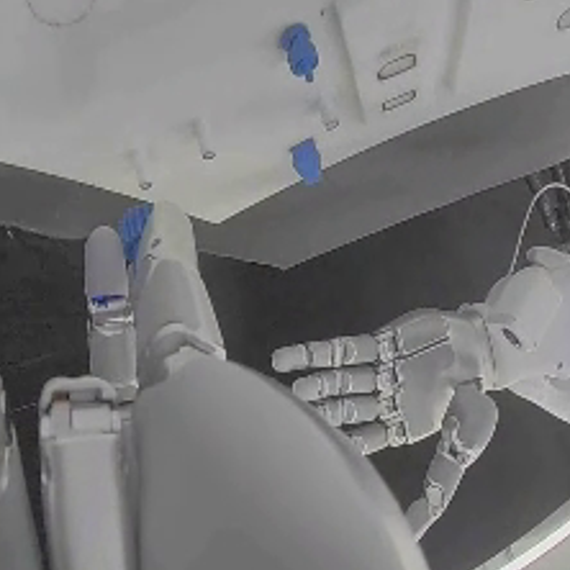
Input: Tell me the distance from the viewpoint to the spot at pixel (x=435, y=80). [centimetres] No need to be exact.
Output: 21 cm
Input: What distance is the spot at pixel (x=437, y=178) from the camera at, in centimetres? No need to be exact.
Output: 44 cm
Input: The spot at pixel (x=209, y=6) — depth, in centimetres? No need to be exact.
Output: 11 cm
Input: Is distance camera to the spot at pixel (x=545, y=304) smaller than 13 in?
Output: yes
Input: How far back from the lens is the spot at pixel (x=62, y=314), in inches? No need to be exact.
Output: 24 in
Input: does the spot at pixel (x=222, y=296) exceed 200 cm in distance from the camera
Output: no
